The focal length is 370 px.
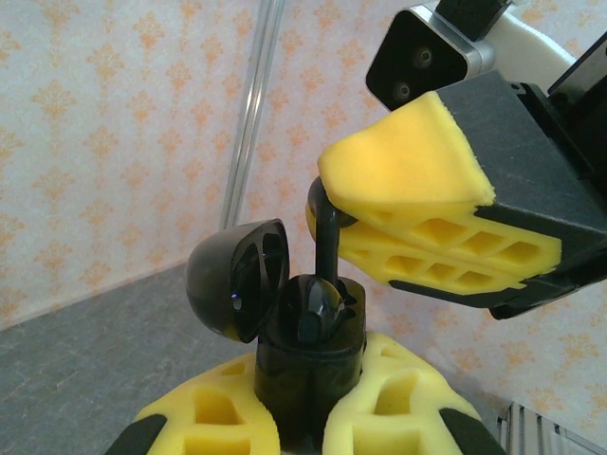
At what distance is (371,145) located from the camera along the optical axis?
0.092m

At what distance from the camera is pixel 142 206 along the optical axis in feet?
2.385

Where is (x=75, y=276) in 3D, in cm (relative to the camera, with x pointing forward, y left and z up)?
(65.7, 39.7, -8.5)

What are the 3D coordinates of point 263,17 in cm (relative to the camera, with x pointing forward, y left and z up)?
(78.6, 7.6, 44.8)

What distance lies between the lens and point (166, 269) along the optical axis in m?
0.829

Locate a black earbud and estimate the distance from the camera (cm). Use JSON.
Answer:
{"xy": [325, 246], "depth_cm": 9.2}

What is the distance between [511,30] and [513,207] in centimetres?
10.3

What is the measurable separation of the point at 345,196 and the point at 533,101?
0.263ft

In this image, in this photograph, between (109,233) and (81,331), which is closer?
(81,331)

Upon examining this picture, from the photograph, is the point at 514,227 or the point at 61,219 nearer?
the point at 514,227

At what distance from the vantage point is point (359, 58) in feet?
2.394

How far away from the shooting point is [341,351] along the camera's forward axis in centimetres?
6.4

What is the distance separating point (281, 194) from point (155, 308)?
0.374m

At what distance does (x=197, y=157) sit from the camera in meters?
0.803

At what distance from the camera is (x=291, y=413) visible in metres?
0.066

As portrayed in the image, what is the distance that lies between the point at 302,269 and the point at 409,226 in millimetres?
816

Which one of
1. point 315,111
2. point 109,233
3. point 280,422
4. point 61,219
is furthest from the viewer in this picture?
point 315,111

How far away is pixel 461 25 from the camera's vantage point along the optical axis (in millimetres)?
148
